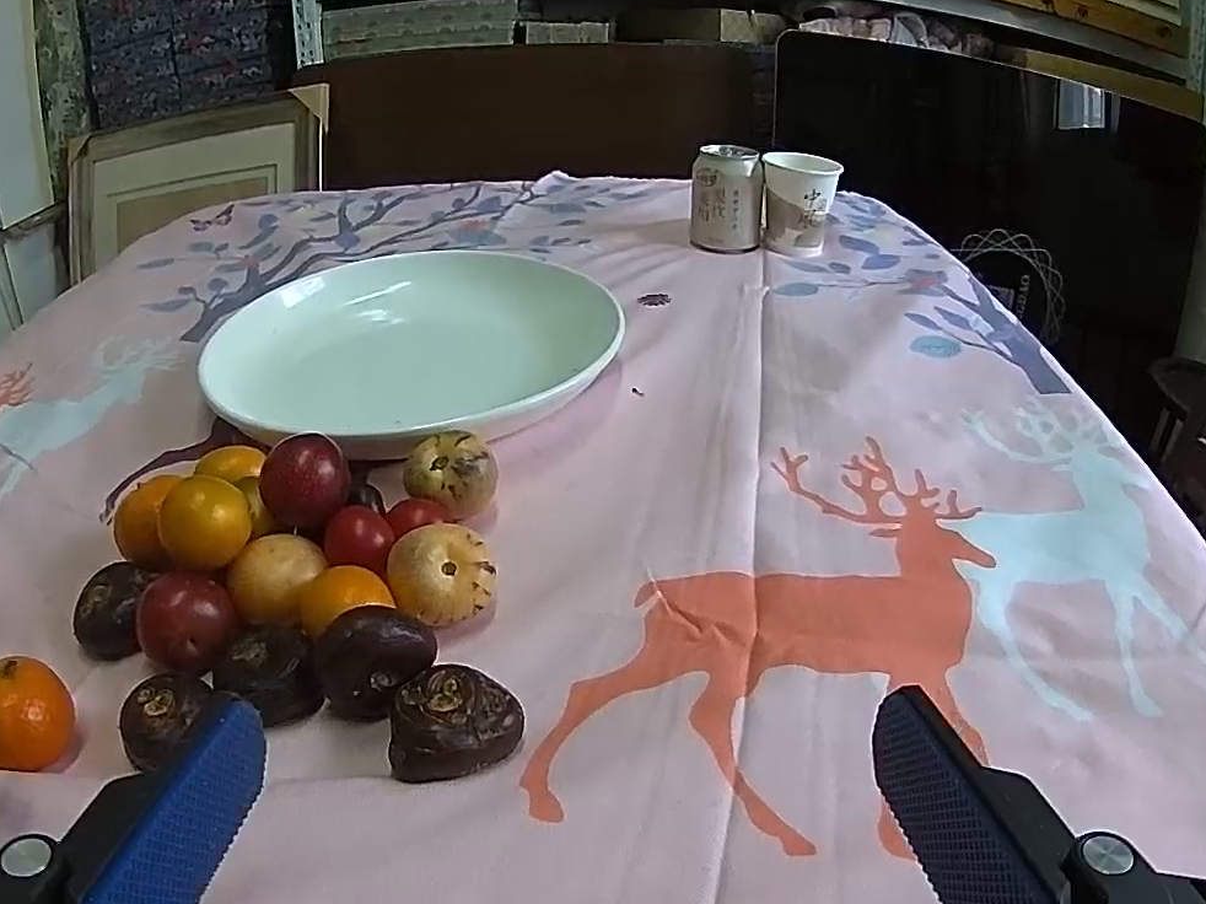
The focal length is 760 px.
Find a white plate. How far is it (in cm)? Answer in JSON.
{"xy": [381, 353], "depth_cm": 46.8}
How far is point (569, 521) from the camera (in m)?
0.340
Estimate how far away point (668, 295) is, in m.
0.560
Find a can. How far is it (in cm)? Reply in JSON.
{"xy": [728, 170], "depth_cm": 60.4}
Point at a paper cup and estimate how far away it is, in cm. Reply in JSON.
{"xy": [797, 181], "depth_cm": 59.1}
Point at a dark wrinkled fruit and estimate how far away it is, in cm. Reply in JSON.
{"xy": [456, 724], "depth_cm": 22.5}
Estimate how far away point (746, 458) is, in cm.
37.3
